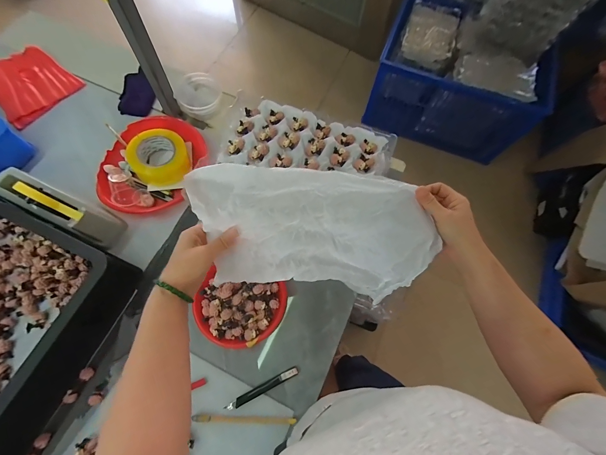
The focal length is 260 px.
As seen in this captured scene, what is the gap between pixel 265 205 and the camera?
0.345 metres

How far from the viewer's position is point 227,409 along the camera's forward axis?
469 millimetres

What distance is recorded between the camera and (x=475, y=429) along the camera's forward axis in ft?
0.665

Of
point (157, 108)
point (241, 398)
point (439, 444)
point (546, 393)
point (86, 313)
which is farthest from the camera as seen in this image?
point (157, 108)

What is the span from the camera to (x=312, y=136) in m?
0.520

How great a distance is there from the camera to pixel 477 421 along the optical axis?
21.0 cm

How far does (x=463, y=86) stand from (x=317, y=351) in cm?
141.8

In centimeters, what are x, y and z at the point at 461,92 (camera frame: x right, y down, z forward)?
(79.5, -67.6, 131.2)

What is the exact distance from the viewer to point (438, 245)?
36.1 cm

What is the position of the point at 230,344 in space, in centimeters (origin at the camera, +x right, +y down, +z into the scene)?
(-13.6, 22.1, 49.3)

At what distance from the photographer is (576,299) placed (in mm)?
1181

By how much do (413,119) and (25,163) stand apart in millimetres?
1697

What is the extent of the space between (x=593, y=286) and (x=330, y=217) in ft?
4.687

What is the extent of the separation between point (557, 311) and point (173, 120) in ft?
5.797

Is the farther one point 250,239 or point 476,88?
point 476,88

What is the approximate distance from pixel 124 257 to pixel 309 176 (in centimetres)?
48.4

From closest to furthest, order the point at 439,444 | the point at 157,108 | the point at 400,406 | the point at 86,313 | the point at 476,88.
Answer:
the point at 439,444
the point at 400,406
the point at 86,313
the point at 157,108
the point at 476,88

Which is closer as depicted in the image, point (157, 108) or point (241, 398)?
point (241, 398)

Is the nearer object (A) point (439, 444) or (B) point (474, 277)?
(A) point (439, 444)

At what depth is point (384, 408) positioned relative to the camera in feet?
0.822

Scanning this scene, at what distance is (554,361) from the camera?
0.988 feet

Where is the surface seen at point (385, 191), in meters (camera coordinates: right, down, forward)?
(0.120, -0.052, 0.379)

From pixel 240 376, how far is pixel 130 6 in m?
0.694
